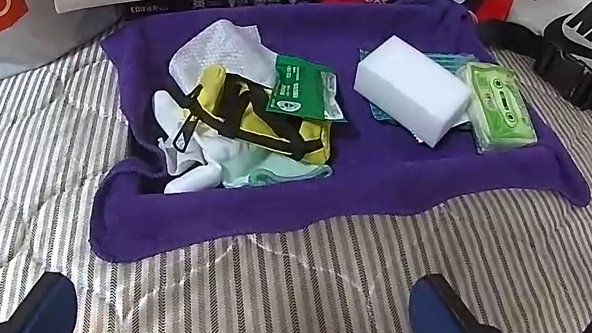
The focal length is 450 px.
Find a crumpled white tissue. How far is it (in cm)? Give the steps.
Position in the image: (213, 49)
Edges: (172, 57), (276, 53)
Size in pixels = √((276 - 172)² + (57 - 53)²) = 104 px
Actual size ≈ 8.9 cm
Depth = focal length · actual size / size in pixels = 450 · 8.9 / 104 = 38.5 cm
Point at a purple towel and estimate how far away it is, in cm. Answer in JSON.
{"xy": [323, 189], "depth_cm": 27.6}
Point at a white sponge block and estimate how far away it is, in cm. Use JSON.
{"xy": [411, 86], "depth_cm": 31.2}
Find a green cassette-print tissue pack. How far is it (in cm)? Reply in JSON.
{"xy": [502, 105], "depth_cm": 31.8}
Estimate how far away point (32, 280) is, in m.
0.266
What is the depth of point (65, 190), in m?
0.314
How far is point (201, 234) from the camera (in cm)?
28.4
